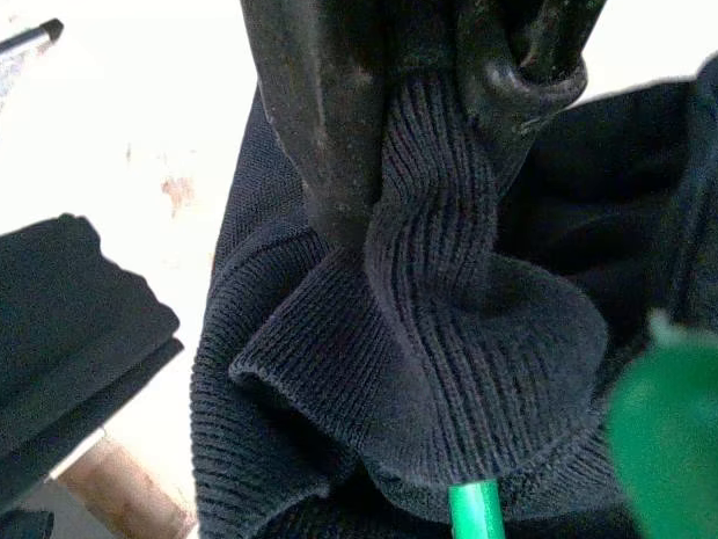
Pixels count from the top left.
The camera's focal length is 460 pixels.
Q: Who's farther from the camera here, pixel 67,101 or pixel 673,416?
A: Pixel 67,101, by depth.
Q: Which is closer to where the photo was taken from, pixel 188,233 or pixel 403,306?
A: Pixel 403,306 is in front.
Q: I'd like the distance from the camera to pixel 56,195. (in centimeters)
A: 90.8 cm or so.
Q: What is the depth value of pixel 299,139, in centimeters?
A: 6.1 cm, roughly.
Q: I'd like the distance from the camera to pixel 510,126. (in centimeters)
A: Somewhere near 5.8 cm.
